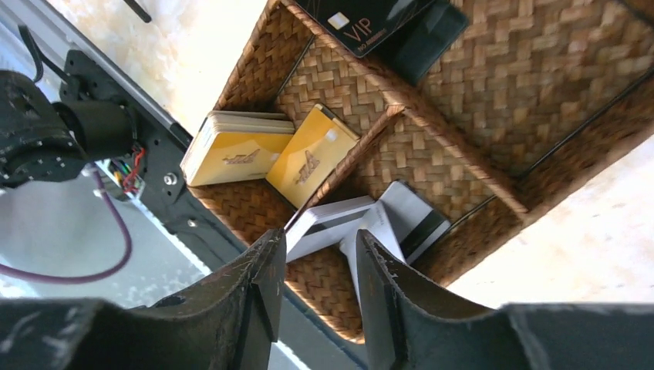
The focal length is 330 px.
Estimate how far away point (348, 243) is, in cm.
29.5
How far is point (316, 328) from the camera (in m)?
0.345
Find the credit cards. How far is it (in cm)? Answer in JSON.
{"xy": [312, 154], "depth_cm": 28.9}
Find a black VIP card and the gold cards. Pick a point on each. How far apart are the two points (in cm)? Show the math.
Black VIP card: pixel (370, 19), depth ≈ 19.8 cm
Gold cards: pixel (239, 146), depth ≈ 25.2 cm
Offset in the image plane ≈ 11.5 cm
Depth offset = 25.2 - 19.8 = 5.4 cm
Straight-line distance = √(offset in the image plane² + depth offset²) = √(11.5² + 5.4²) = 12.7 cm
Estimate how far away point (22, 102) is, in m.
0.259
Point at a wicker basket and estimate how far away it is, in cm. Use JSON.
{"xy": [370, 108], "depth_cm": 26.5}
